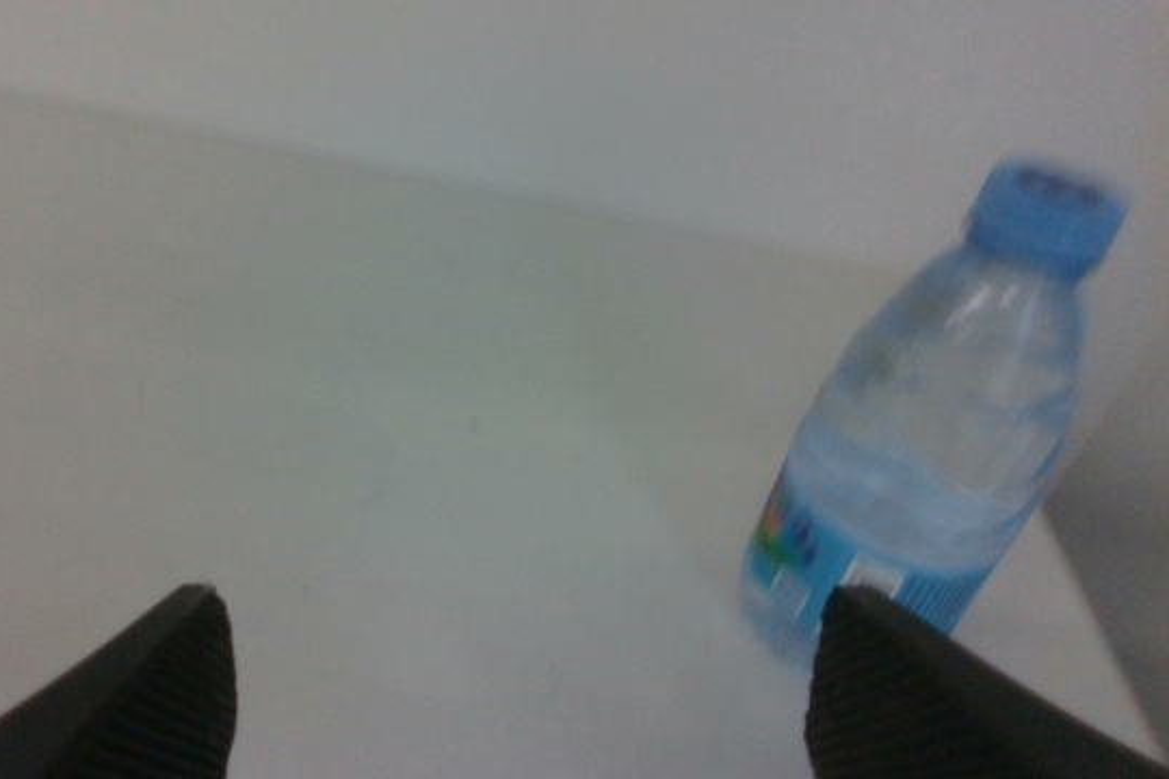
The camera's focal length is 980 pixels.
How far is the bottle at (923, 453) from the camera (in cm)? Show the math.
True size ≈ 15.4 cm
Edge pixels: (788, 660), (1100, 184)
Size in pixels = √((1100 − 788)² + (660 − 184)²) = 569 px
Depth = focal length × true size / size in pixels = 980 × 15.4 / 569 = 26.5 cm
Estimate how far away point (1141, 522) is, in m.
0.545
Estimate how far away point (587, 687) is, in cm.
28.6
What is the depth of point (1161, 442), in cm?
54.0
